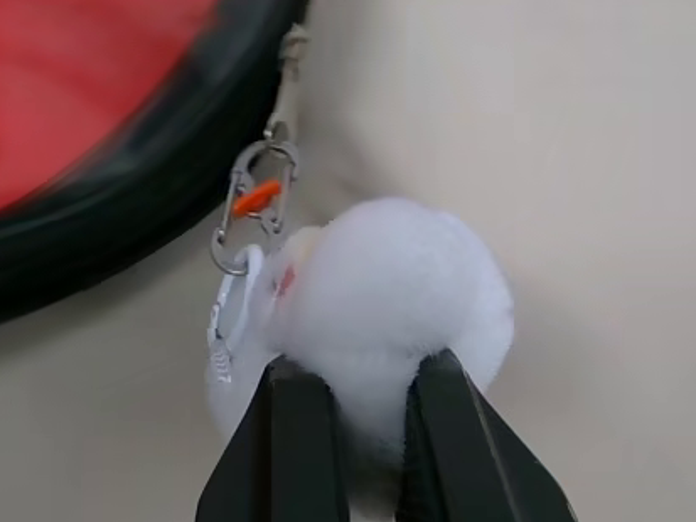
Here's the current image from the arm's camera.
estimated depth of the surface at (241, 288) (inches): 4.2
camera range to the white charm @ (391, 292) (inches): 3.3
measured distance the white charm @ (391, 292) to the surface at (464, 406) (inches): 0.7
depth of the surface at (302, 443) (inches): 2.7
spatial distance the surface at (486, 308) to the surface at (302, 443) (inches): 1.5
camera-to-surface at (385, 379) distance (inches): 3.1
